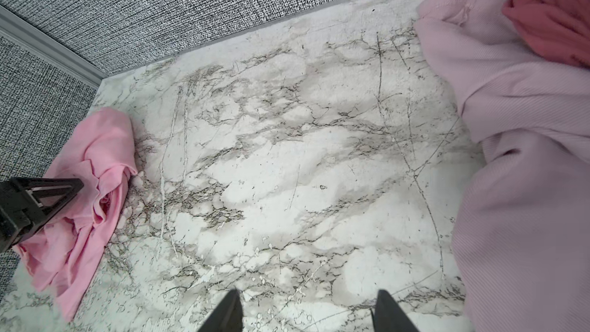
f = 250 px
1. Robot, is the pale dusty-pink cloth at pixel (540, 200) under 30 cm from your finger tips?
Yes
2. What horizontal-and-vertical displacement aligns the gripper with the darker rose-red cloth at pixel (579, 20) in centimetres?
Right by 19.6 cm and up by 9.3 cm
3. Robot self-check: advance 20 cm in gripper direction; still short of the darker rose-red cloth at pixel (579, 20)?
No
